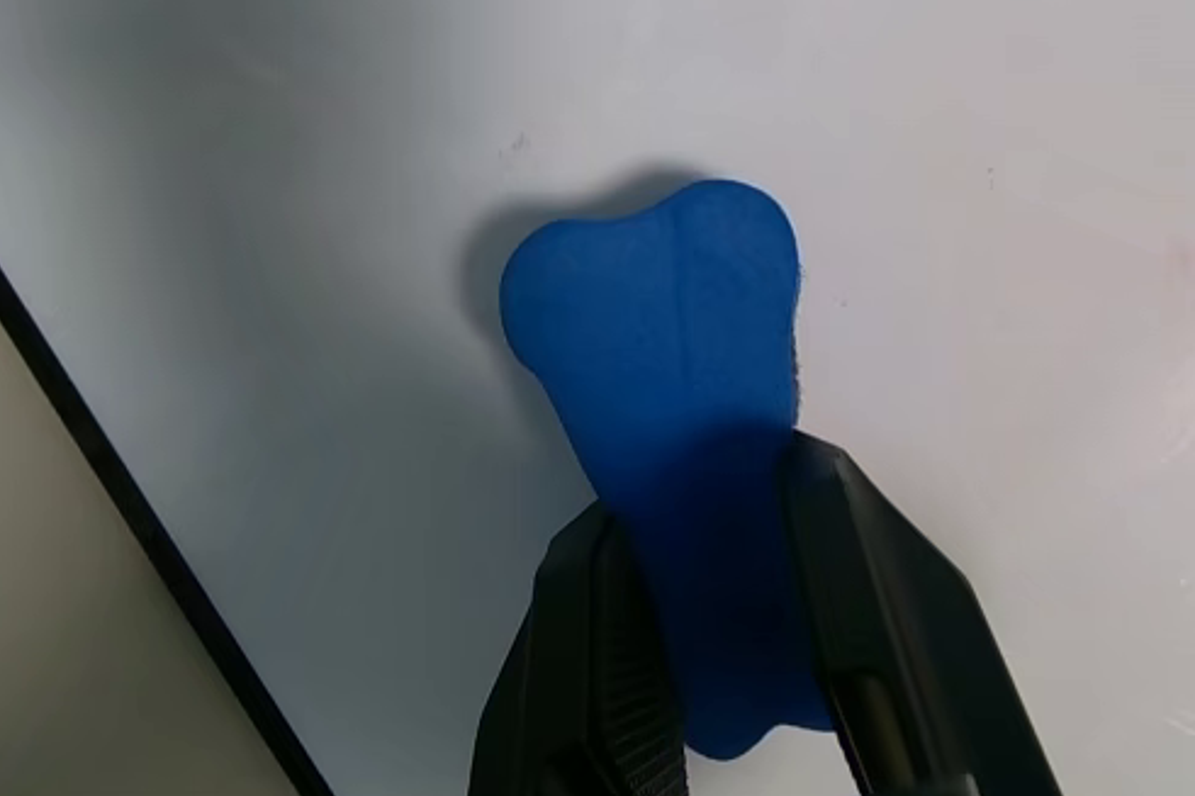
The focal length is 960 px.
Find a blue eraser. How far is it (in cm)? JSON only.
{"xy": [653, 320], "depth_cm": 12.2}
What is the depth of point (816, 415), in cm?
14.5
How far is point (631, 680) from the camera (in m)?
0.109
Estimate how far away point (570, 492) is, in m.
0.153
